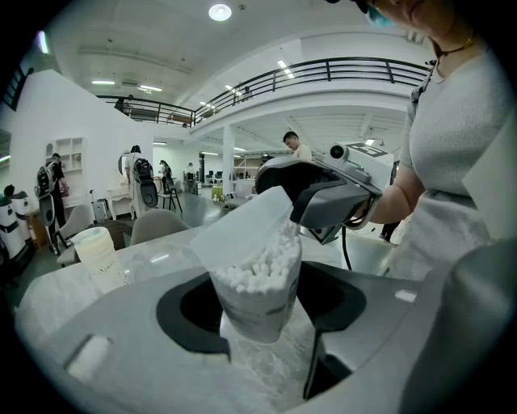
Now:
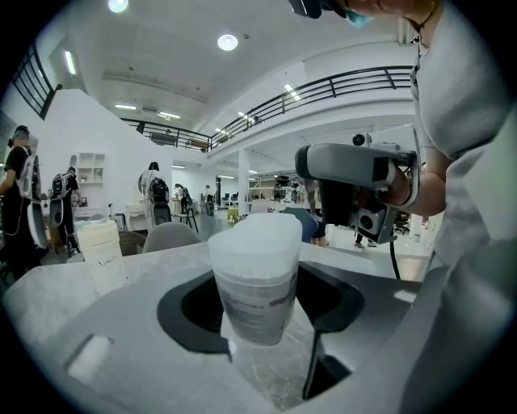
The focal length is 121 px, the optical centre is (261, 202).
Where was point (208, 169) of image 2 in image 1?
[191, 145]
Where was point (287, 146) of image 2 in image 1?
[274, 125]
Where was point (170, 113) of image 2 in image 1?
[152, 86]
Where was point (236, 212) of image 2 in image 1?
[220, 190]
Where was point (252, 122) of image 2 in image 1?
[240, 97]
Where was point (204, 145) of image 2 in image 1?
[187, 120]
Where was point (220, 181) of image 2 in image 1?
[204, 157]
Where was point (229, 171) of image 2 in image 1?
[213, 148]
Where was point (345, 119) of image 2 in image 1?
[337, 104]
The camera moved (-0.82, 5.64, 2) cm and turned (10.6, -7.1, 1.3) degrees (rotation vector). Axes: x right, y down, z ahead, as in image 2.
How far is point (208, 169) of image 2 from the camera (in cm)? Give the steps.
In image 1: (191, 145)
Lens distortion: too large to triangulate
Estimated depth: about 572.7 cm
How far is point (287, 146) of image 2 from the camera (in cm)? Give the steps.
In image 1: (274, 125)
Lens distortion: too large to triangulate
Estimated depth: about 365.2 cm
